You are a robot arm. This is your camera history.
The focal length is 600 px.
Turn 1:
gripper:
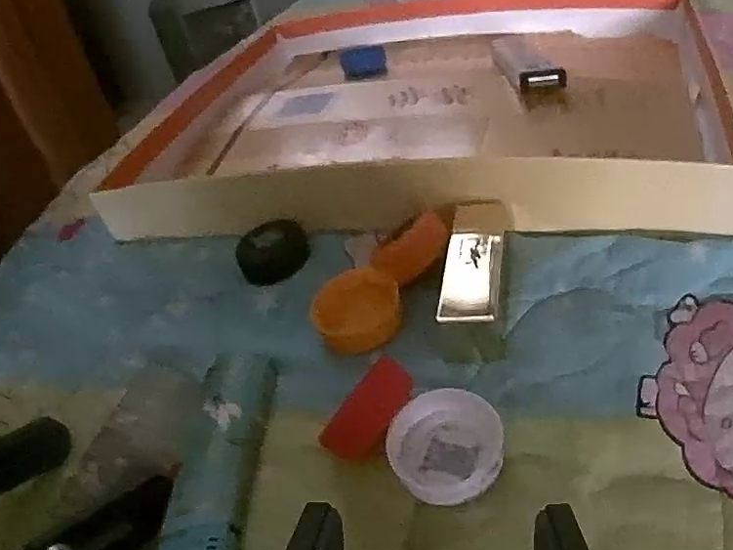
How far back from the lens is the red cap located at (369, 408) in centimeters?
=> About 15.4 cm.
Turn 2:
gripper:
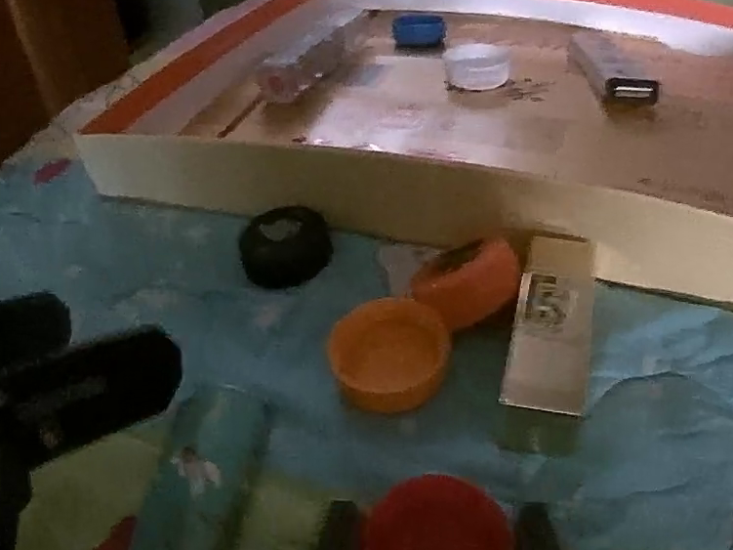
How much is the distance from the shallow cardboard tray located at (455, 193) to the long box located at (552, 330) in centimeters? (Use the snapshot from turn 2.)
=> About 5.5 cm.
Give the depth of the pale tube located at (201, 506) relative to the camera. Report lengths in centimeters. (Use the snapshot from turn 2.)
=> About 12.5 cm.
